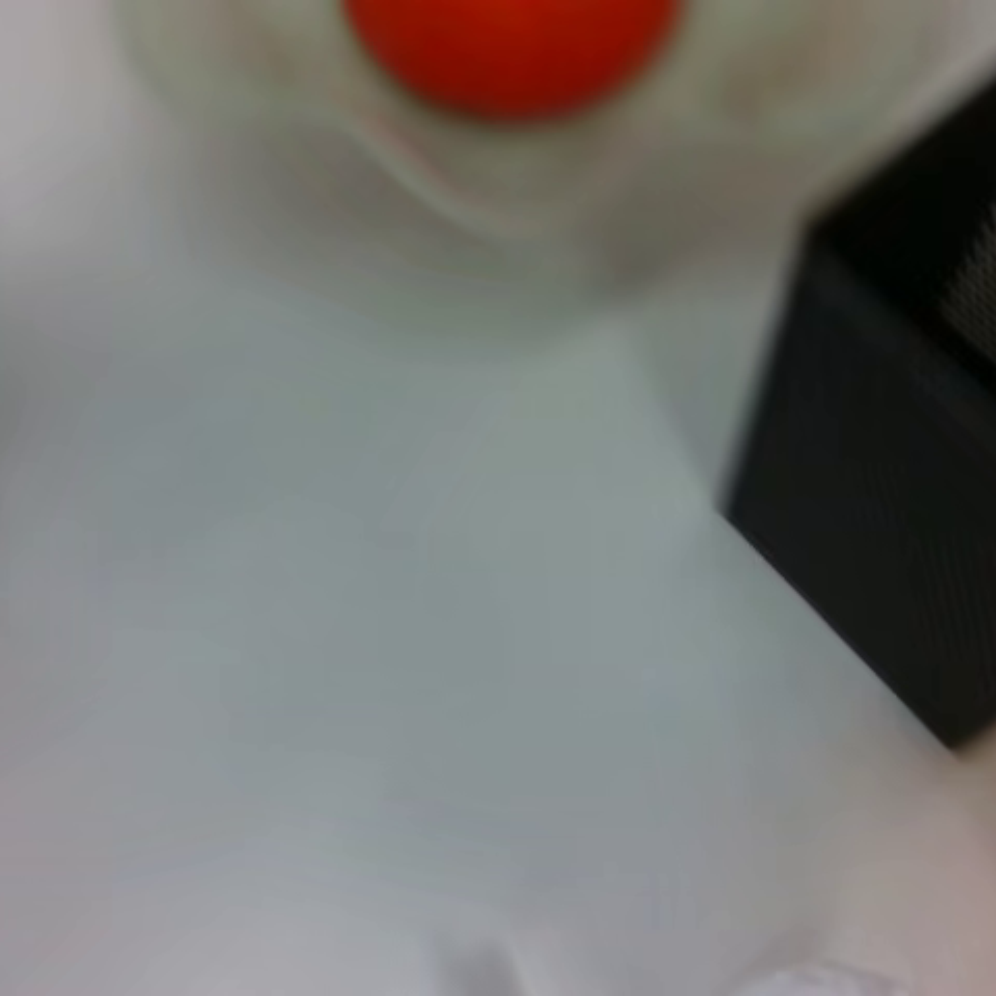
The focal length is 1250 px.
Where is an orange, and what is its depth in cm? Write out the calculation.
Pixel: (507, 61)
Endpoints: (376, 60), (650, 60)
Size in the image = 650 - 376 = 274 px
Real size ≈ 6.6 cm
Depth = focal length · real size / size in the image = 1250 · 6.6 / 274 = 30.1 cm
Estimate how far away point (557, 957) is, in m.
0.254
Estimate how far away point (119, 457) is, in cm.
29.9
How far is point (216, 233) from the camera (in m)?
0.321
